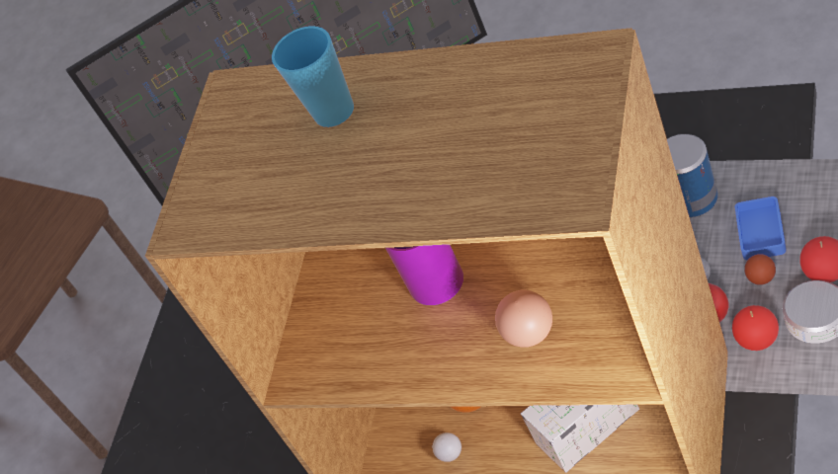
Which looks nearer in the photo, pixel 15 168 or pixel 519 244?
pixel 519 244

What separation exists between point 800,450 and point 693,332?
4.064 feet

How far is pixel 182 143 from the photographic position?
87.29 inches

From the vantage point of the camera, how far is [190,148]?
5.476 ft

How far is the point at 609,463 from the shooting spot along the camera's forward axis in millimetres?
1964

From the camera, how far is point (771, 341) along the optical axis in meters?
1.977

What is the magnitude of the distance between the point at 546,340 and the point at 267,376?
0.352 metres

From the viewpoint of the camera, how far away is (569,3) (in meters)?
3.914

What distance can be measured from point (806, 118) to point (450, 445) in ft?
2.443

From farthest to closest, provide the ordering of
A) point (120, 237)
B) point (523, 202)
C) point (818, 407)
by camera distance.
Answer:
point (120, 237) > point (818, 407) > point (523, 202)

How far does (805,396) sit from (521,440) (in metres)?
1.147

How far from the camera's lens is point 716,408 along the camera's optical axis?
1.915 m

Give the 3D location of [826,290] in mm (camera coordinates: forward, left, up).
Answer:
(1989, -548, -72)

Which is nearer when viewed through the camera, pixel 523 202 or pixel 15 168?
pixel 523 202

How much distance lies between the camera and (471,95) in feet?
5.178

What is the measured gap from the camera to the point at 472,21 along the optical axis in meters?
2.332

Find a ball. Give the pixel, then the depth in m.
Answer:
(524, 318), 1.690 m

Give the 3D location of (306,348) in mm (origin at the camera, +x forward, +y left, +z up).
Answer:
(1843, 140, -139)
